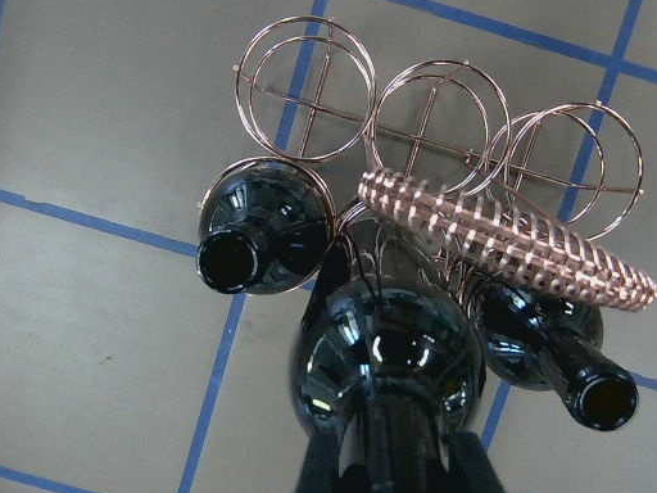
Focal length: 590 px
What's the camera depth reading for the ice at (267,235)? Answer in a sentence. This photo doesn't show any ice.
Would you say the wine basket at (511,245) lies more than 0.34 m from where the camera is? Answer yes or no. No
